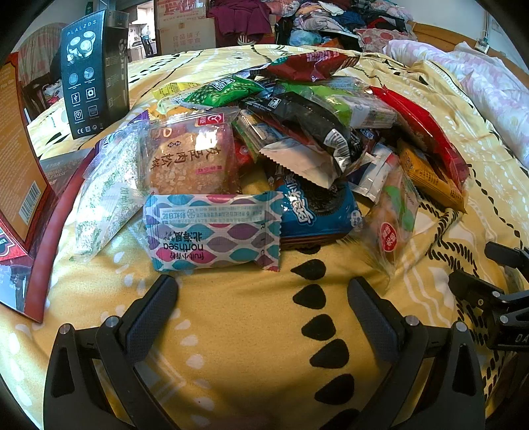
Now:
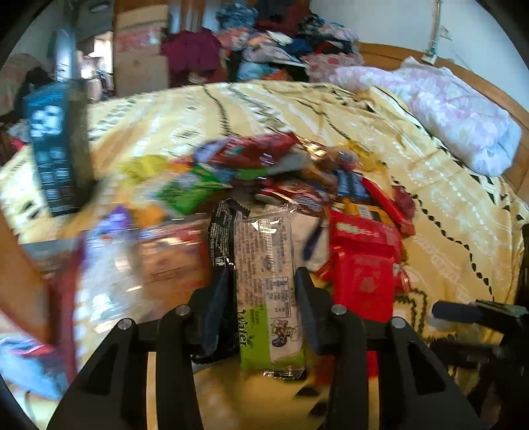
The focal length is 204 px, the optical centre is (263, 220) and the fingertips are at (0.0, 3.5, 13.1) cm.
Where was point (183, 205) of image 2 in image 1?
[212, 99]
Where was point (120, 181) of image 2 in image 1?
[153, 102]
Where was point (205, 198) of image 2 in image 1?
[239, 96]
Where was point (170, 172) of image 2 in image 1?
[205, 83]
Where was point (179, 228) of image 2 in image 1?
[202, 115]
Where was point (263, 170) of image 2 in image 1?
[308, 85]
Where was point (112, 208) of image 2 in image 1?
[136, 116]
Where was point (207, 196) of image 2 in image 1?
[241, 94]
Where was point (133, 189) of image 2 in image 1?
[162, 98]
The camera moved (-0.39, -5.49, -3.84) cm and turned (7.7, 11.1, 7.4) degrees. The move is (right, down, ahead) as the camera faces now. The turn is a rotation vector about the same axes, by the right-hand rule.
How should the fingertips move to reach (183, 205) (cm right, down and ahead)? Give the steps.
In image 1: (212, 99)
Lens distortion: too large to triangulate
Depth by eye ≈ 17.5 cm
Right of the camera ≈ -7.3 cm
Down from the camera ≈ -1.3 cm
From the fingertips = (right, down, depth) − fingertips = (-7.3, -1.3, 17.5) − (0.0, 3.5, 13.1) = (-7.3, -4.8, 4.4) cm
Between the fingers? no
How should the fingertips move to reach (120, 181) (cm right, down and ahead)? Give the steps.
In image 1: (153, 102)
Lens distortion: too large to triangulate
Depth by eye ≈ 24.7 cm
Right of the camera ≈ -21.5 cm
Down from the camera ≈ -5.9 cm
From the fingertips = (right, down, depth) − fingertips = (-21.5, -5.9, 24.7) − (0.0, 3.5, 13.1) = (-21.5, -9.4, 11.6) cm
Between the fingers? no
